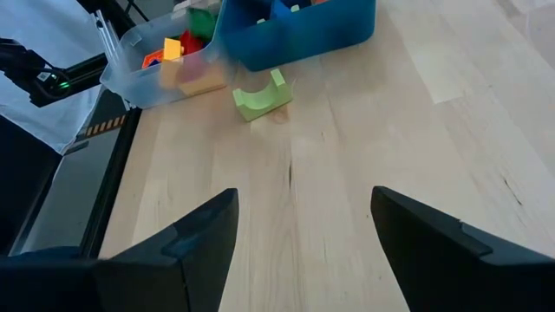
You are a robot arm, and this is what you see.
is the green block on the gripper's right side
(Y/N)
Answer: N
